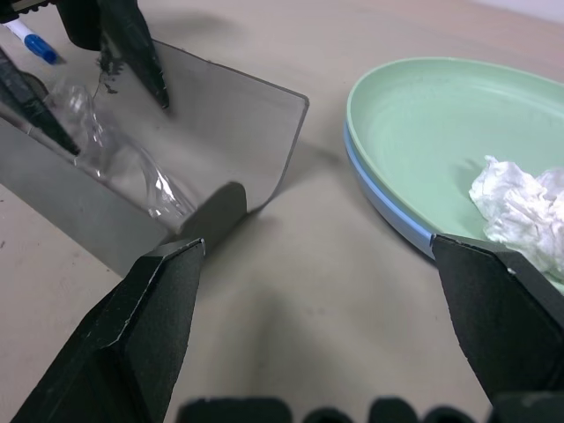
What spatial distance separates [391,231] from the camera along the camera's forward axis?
0.169m

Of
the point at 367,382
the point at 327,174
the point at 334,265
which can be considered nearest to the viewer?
the point at 367,382

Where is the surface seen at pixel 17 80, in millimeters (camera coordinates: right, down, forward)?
(-103, -51, 135)

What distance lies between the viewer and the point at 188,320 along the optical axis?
0.090m

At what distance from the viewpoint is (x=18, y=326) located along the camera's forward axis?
0.124 metres

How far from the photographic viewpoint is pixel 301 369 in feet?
0.395

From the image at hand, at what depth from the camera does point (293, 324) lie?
0.132m

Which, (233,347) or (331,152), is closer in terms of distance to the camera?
(233,347)

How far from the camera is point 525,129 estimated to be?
0.235 m

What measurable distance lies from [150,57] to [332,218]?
111mm

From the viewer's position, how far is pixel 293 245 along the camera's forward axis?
15.8 centimetres

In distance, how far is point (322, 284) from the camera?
0.145 meters

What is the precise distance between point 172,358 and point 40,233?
11.6 cm

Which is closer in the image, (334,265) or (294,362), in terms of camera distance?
(294,362)

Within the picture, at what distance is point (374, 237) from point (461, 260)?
8.0 centimetres

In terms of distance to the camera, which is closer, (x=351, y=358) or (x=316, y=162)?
(x=351, y=358)

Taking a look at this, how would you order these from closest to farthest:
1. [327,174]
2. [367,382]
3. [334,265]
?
[367,382] → [334,265] → [327,174]

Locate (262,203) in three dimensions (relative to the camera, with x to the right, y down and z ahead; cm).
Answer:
(-0.8, -0.4, 17.7)

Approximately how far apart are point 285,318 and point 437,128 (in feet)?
0.538

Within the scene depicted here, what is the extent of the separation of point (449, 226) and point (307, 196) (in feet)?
0.231

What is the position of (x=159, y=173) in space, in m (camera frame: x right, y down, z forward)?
(-0.064, -0.021, 0.187)

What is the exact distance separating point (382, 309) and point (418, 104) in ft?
0.514

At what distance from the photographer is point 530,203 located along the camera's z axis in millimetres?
153
